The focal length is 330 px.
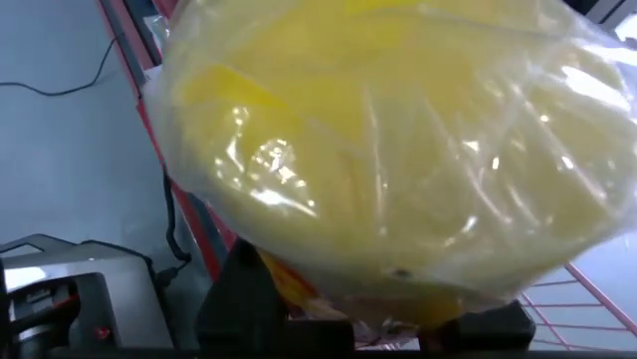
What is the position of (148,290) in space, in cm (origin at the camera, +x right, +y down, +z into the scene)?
(-40.8, 27.1, 78.3)

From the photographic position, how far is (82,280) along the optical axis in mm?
769

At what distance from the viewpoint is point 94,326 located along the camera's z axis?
72.7 centimetres

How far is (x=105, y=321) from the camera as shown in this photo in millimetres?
735

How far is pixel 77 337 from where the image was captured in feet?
2.337

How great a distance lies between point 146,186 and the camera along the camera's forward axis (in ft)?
3.585

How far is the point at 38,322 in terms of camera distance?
0.678 m

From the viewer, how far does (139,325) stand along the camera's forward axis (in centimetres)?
74.2

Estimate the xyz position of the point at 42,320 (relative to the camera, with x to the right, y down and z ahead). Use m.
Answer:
(-0.583, 0.301, 0.683)

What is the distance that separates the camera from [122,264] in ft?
2.631

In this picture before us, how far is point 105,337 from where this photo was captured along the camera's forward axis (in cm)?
72.0
